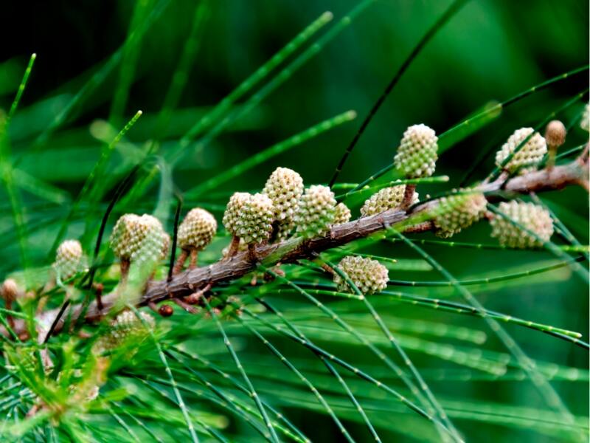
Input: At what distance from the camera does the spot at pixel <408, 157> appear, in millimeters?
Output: The camera is 243 mm from the spot at pixel <408, 157>.
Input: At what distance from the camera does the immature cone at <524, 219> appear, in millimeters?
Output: The camera is 232 mm from the immature cone at <524, 219>.
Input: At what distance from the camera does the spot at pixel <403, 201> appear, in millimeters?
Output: The camera is 249 mm from the spot at pixel <403, 201>.
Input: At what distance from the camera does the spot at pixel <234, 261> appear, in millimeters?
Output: The camera is 266 mm from the spot at pixel <234, 261>.
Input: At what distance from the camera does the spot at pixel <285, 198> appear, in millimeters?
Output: The camera is 257 mm from the spot at pixel <285, 198>.
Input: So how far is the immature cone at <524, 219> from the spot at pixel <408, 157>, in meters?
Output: Somewhere around 0.031 m.
